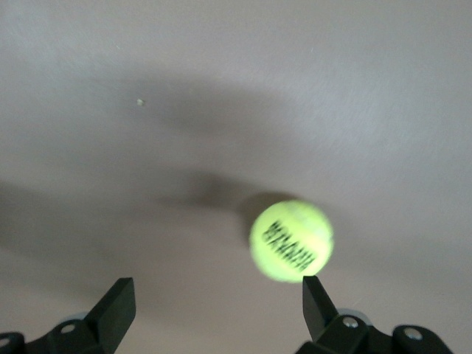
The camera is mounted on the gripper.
Operator: up or down, tool frame, gripper line to the yellow tennis ball, how far
Tell me briefly.
Robot: 0.6cm up.
Operator: To center the gripper on the yellow tennis ball, go left or right? Tell me briefly.
Robot: Right, as far as I can tell.
Operator: The yellow tennis ball — how far ahead of the fingertips along the approach axis? Tell me briefly.
Robot: 5.6cm along the approach axis.
